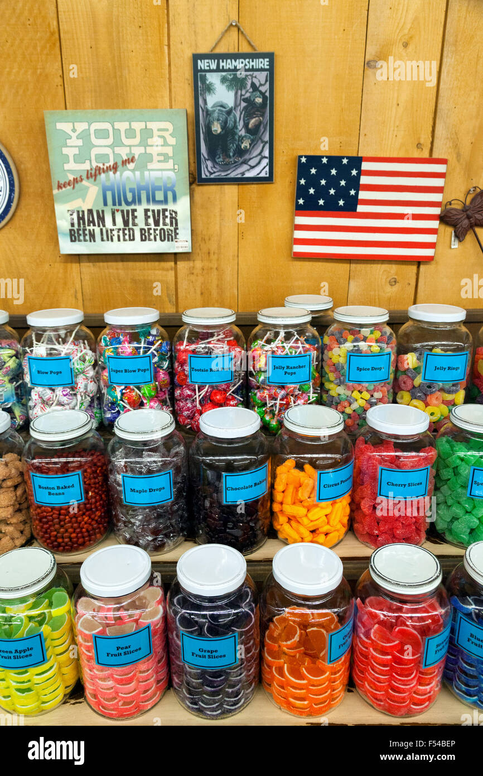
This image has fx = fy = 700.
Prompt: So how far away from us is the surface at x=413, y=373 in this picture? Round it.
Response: 52 inches

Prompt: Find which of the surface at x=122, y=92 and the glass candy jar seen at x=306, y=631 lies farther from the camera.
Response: The surface at x=122, y=92

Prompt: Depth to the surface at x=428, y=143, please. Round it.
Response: 55 inches

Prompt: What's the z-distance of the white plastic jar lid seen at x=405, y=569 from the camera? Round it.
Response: 42 inches

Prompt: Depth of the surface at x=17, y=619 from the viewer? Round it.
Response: 41 inches

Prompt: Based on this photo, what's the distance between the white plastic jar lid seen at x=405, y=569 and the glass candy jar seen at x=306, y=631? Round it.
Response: 7 inches

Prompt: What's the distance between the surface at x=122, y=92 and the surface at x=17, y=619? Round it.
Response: 38 inches

